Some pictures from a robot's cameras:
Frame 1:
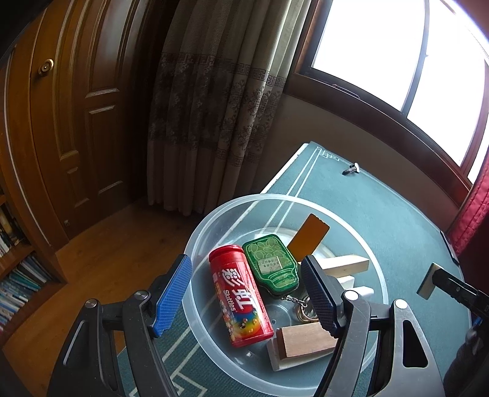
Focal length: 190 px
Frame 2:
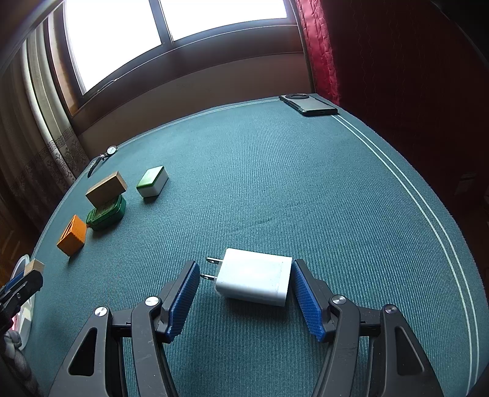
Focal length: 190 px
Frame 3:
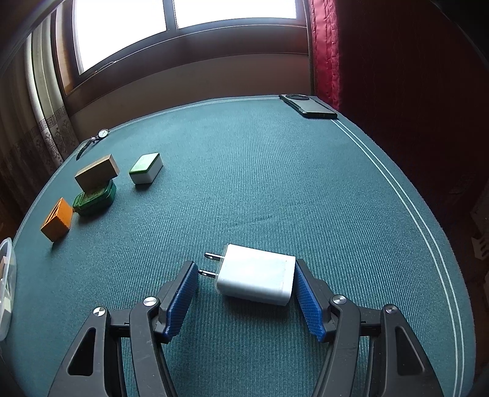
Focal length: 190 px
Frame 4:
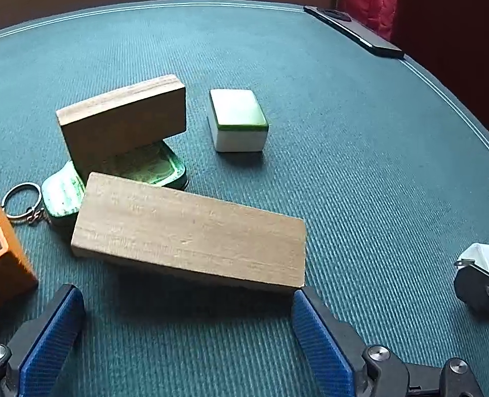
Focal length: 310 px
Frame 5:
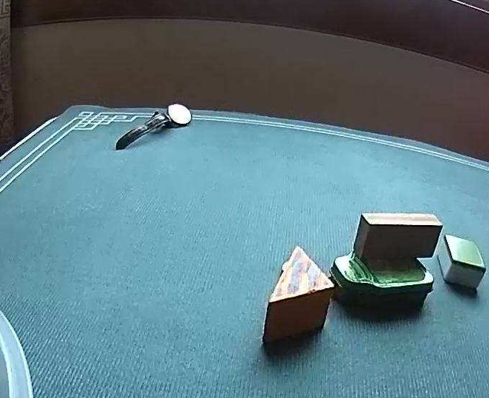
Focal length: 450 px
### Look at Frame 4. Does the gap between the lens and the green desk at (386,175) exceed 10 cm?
yes

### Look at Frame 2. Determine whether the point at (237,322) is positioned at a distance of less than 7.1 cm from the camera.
no

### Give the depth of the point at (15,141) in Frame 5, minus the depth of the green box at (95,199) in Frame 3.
66.5 cm

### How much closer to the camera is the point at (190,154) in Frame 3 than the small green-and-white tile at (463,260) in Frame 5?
5.9 cm

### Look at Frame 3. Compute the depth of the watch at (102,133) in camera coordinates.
37.9 cm

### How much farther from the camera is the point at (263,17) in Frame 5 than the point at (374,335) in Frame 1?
59.8 cm

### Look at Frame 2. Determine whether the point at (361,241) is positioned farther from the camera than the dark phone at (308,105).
no

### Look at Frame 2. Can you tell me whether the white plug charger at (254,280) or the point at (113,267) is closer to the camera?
the white plug charger at (254,280)

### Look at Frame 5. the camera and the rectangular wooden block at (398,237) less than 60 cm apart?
yes

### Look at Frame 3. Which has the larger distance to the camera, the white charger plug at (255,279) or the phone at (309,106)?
the phone

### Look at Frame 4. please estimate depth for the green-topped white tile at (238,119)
16.8 cm

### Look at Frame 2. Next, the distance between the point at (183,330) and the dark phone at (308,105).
40.4 cm

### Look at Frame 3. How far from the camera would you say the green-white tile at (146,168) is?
19.0 cm

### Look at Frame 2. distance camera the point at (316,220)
15.0 cm

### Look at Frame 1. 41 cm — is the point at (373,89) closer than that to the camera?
no

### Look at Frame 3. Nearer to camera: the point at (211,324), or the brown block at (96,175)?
the point at (211,324)

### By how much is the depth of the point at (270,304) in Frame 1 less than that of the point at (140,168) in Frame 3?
3.0 cm

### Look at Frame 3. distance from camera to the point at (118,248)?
14.5 cm

